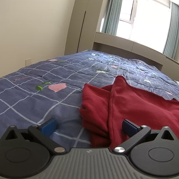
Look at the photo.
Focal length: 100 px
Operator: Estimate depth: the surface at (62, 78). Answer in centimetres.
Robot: Around 29.1 cm
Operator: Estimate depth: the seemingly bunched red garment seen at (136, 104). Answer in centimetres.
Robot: Around 20.0 cm
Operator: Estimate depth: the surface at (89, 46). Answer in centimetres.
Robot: Around 174.1 cm
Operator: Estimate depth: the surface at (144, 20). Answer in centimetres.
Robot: Around 168.5 cm
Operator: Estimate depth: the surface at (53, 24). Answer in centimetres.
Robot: Around 125.5 cm
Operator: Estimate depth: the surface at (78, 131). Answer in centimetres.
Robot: Around 13.3 cm
